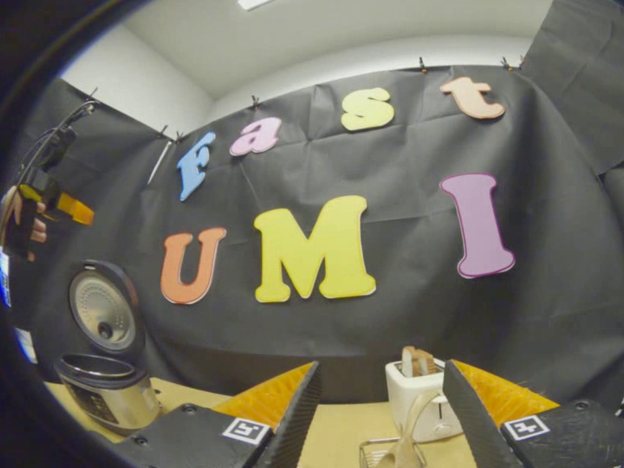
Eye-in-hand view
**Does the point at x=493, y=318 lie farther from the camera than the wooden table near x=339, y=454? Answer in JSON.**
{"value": true}

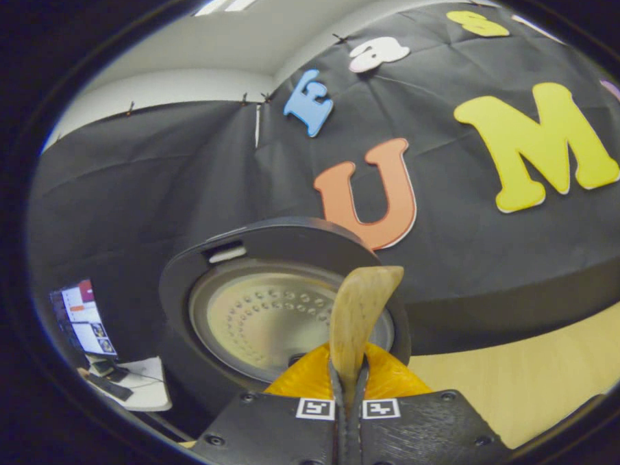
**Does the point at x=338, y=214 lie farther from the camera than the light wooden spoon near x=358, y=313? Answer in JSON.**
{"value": true}

